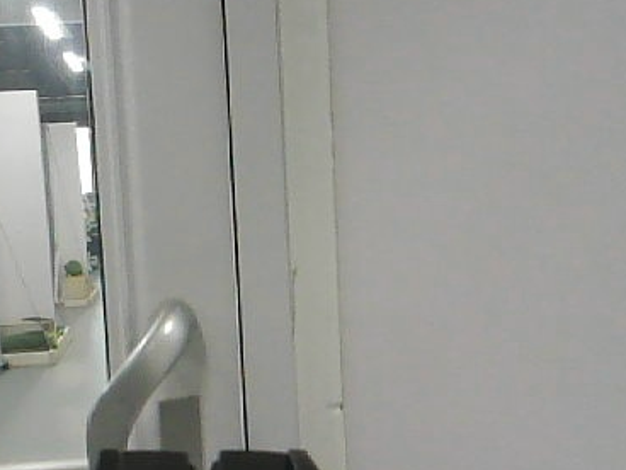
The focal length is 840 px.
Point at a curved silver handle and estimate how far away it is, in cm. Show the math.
Position in the image: (150, 366)
Edge pixels: (88, 457), (186, 305)
Apparent size = √((186 − 88)² + (457 − 305)²) = 181 px
True size ≈ 10.4 cm
Distance = focal length × true size ÷ apparent size = 840 × 10.4 ÷ 181 = 48.3 cm
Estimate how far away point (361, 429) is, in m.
0.533
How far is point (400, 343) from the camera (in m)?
0.530
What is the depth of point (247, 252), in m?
0.507
